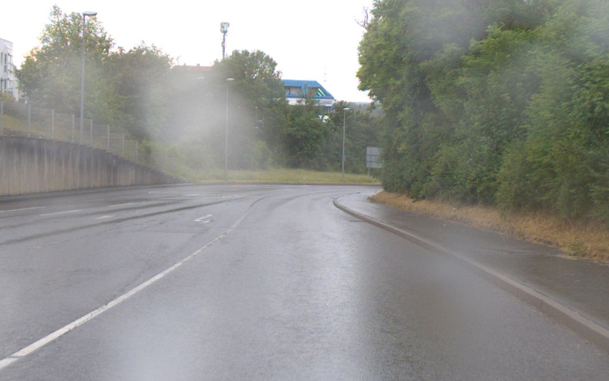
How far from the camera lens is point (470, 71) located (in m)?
27.6

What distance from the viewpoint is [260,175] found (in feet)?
247

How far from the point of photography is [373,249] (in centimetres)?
1655

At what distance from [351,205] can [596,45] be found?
53.8 ft

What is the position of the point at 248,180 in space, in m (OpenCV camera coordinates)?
(-4.68, -0.83, 70.85)

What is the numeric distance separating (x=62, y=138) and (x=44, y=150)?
251 cm

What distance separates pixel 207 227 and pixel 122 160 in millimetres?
25452

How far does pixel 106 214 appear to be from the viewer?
25448mm

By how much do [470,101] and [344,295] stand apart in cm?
1830

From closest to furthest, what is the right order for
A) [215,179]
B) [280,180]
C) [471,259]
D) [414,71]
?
[471,259]
[414,71]
[215,179]
[280,180]

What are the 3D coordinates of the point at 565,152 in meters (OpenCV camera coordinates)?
(5.33, -0.75, 17.03)

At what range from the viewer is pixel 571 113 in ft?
58.6

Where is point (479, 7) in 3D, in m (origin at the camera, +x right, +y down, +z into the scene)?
(6.39, -6.38, 30.43)

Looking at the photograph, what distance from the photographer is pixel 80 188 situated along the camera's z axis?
39.7 meters

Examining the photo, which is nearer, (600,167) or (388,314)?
(388,314)

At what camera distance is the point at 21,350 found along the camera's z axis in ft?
23.8

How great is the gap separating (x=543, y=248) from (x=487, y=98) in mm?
12046

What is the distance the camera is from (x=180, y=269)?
12670 millimetres

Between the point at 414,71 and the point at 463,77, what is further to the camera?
the point at 414,71

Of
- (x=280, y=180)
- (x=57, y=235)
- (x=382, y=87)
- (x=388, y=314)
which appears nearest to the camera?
(x=388, y=314)

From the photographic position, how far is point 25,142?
3313 centimetres

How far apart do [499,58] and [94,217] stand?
40.6 ft

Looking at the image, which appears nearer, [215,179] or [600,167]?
[600,167]
